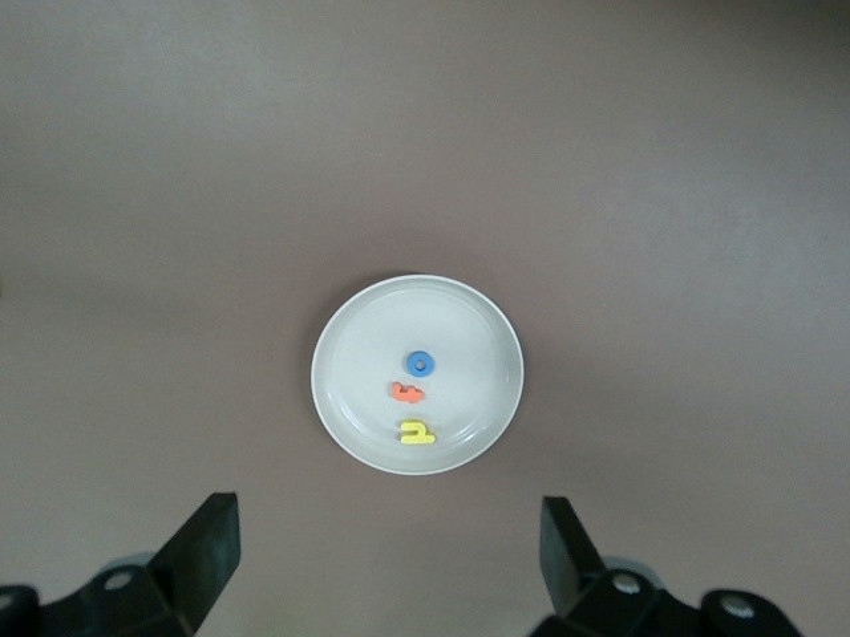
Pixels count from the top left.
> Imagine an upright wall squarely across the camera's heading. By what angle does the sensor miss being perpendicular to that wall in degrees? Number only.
14
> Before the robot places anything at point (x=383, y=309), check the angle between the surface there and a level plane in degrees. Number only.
11
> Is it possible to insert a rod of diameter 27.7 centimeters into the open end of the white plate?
No.
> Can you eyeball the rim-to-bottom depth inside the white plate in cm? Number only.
1.8
